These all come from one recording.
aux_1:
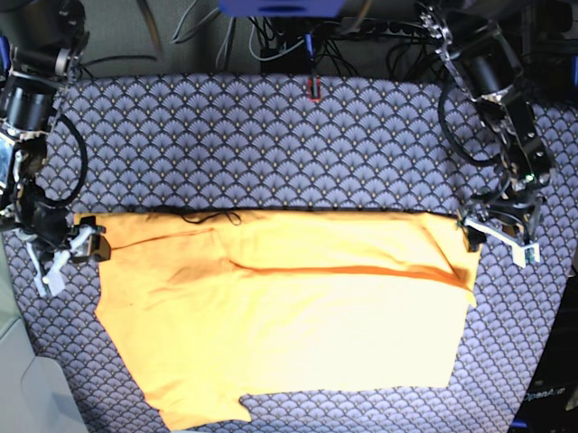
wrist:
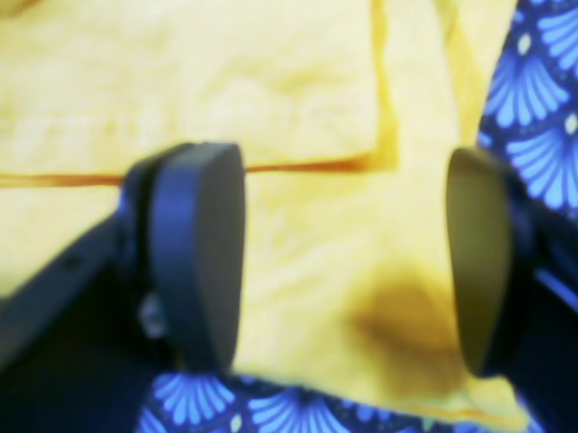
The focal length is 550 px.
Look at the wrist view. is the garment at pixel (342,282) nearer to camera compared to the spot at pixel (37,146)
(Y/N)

Y

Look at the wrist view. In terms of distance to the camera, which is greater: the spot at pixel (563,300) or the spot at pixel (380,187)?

The spot at pixel (380,187)

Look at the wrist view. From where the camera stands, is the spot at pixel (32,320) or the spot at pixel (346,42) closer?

The spot at pixel (32,320)

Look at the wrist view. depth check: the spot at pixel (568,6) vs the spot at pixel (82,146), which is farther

The spot at pixel (82,146)

